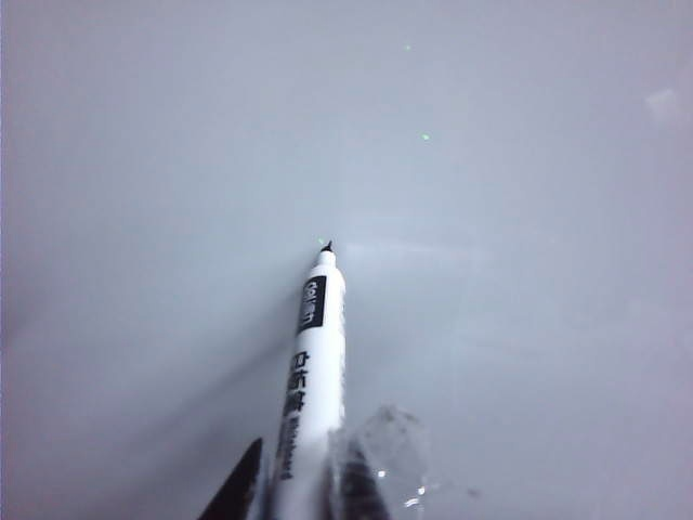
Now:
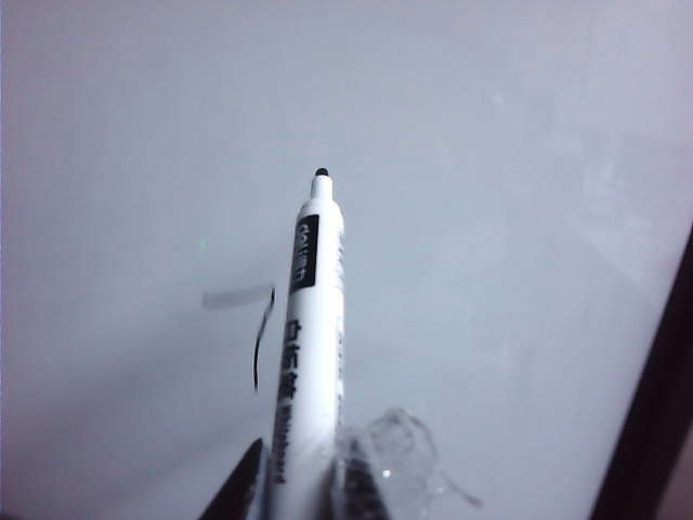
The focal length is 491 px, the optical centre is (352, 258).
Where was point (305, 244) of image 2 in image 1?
moved
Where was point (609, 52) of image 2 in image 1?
out of view
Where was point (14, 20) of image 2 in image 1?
out of view
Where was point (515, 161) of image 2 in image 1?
out of view
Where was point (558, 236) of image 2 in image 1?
out of view
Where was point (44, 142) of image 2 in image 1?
out of view
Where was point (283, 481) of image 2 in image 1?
on the gripper
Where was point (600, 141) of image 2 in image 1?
out of view
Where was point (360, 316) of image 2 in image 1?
out of view
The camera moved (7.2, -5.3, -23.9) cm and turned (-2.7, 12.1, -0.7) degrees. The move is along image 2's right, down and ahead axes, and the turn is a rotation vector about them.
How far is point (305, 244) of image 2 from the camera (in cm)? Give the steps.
In image 1: it moved, so can't triangulate
Depth by eye ≈ 13.0 cm
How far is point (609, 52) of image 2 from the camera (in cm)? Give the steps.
In image 1: out of view, so can't triangulate
Depth by eye ≈ 30.5 cm
